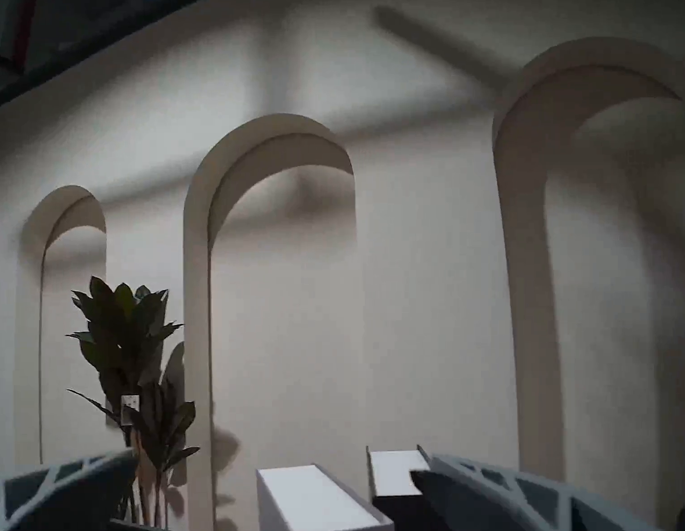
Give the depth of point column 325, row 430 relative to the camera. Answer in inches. 68.0
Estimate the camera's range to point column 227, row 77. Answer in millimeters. 2018
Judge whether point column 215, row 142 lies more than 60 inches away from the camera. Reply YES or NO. YES
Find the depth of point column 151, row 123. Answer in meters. 2.126
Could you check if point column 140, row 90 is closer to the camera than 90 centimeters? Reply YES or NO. NO
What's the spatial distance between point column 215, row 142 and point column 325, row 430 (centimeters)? 134.9
